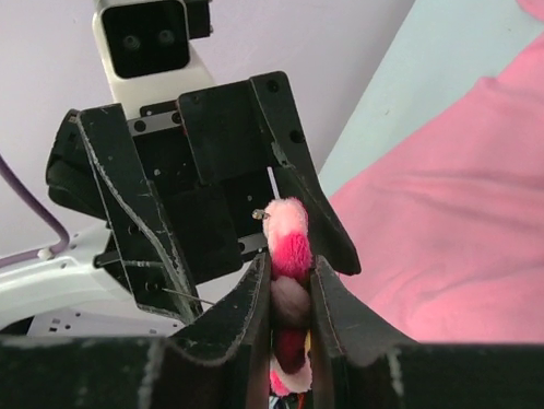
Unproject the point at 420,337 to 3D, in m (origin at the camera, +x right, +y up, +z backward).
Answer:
(0.153, -0.137, -0.428)

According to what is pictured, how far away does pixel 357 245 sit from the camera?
58.5 centimetres

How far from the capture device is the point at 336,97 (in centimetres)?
77.5

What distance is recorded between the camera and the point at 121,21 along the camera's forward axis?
223mm

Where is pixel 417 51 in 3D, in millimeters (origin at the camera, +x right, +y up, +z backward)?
(222, 232, -642)

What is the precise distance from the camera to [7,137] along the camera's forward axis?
67.3 centimetres

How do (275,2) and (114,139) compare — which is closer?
(114,139)

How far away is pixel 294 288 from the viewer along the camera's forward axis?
126 millimetres

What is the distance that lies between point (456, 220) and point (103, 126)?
365 millimetres

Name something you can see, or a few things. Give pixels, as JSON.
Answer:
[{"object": "thin metal pin", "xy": [259, 213]}]

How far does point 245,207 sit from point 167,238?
61 millimetres

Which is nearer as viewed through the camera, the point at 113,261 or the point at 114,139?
the point at 114,139

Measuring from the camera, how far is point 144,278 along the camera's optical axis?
0.217 meters

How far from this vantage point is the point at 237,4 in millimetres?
680

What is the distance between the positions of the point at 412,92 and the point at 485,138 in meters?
0.189

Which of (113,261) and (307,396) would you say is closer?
(113,261)

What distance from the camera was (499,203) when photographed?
1.312 ft

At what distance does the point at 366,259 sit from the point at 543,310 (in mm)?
247
